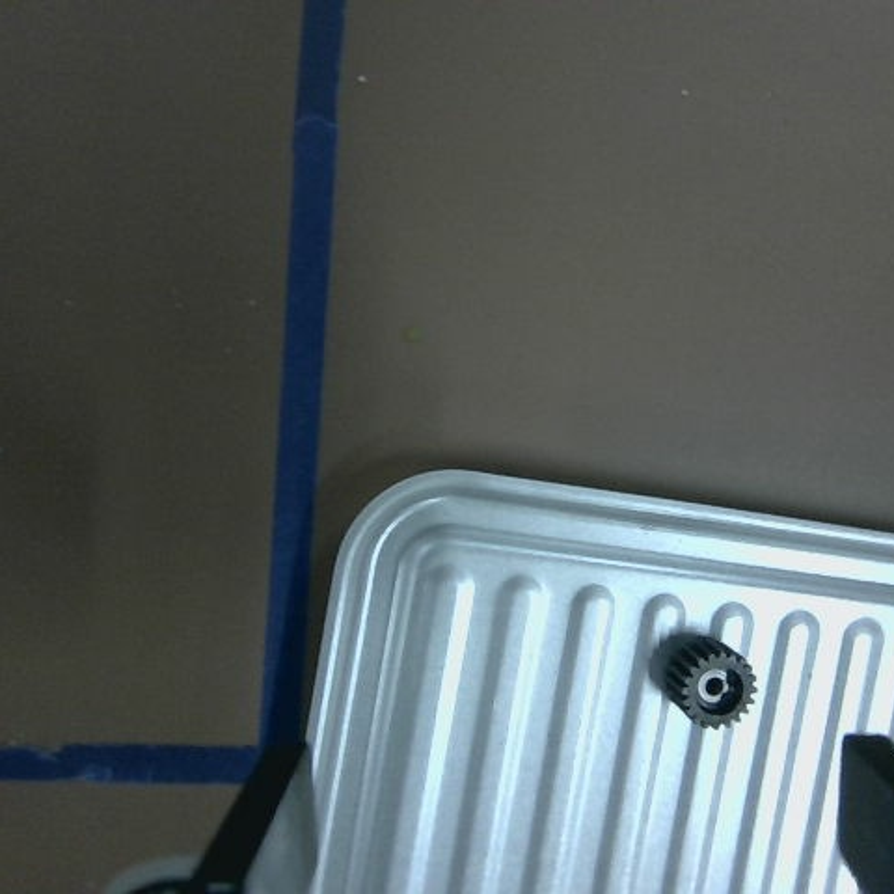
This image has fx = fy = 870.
Q1. How far away along the pointing direction is the gear at x=708, y=675 from the gripper fingertips in millimeters? Just the number.
A1. 68

Q2. You're trying to reach the gear at x=708, y=675. Move left or right?
A2. right

